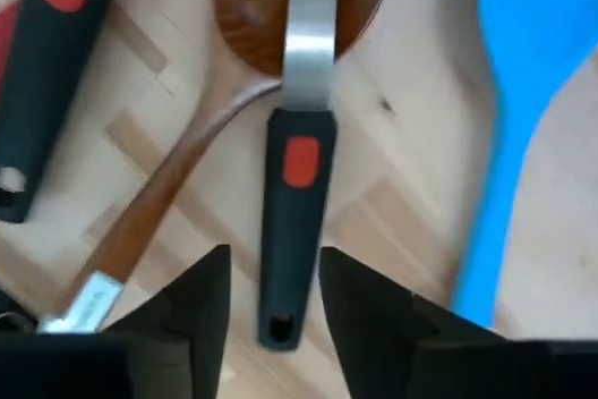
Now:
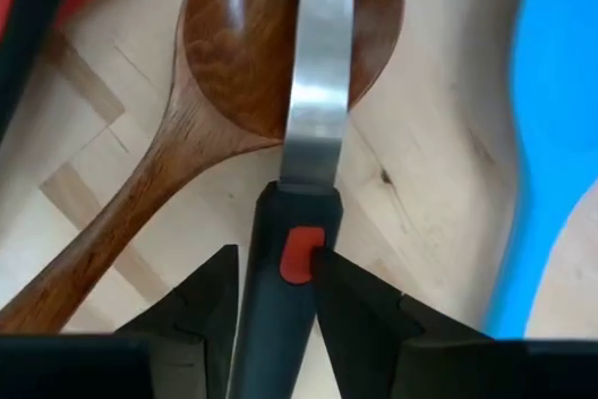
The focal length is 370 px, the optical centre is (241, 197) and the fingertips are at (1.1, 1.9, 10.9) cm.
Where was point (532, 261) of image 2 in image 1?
[508, 168]
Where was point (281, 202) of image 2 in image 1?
[284, 120]
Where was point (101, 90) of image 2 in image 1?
[148, 46]
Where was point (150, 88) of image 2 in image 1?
[187, 43]
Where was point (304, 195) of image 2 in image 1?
[300, 113]
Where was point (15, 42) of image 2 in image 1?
[93, 3]
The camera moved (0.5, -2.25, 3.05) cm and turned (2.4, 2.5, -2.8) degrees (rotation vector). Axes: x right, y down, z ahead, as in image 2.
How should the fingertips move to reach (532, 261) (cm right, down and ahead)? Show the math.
Same point in image 1: (508, 168)
Lens distortion: small
With the camera's turn undone = (508, 168) rotated by (-2.4, -2.5, 2.8) degrees = (484, 196)
Disparity in y = 196 - 261 = -65 px
Pixels from centre = 196 - 197 = -1 px
Depth = (focal length · move down - pixels from centre · move ahead) / disparity = (370 · (-2.25) - (-1) · 3.05) / (-65) = (-832.5 - (-3.05)) / (-65) = -829.45 / (-65) = 12.8 cm
Right of the camera = (x - centre x) · depth / focal length = (532 - 241) · 12.8 / 370 = 10.1 cm
Down from the camera = (y - centre y) · depth / focal length = (261 - 197) · 12.8 / 370 = 2.2 cm
Offset = (right, down, depth) - fingertips = (10.1, 2.2, 12.8) - (1.1, 1.9, 10.9) = (9.0, 0.3, 1.9) cm
Between the fingers? no
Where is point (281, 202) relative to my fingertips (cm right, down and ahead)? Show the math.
Same point in image 1: (284, 120)
Lens distortion: small
With the camera's turn undone = (284, 120) rotated by (-2.4, -2.5, 2.8) degrees = (271, 138)
Disparity in y = 138 - 202 = -64 px
Pixels from centre = 138 - 197 = -59 px
Depth = (focal length · move down - pixels from centre · move ahead) / disparity = (370 · (-2.25) - (-59) · 3.05) / (-64) = (-832.5 - (-179.95)) / (-64) = -652.55 / (-64) = 10.2 cm
Right of the camera = (x - centre x) · depth / focal length = (281 - 241) · 10.2 / 370 = 1.1 cm
Down from the camera = (y - centre y) · depth / focal length = (202 - 197) · 10.2 / 370 = 0.1 cm
Offset = (right, down, depth) - fingertips = (1.1, 0.1, 10.2) - (1.1, 1.9, 10.9) = (0.0, -1.8, -0.7) cm
Between the fingers? no
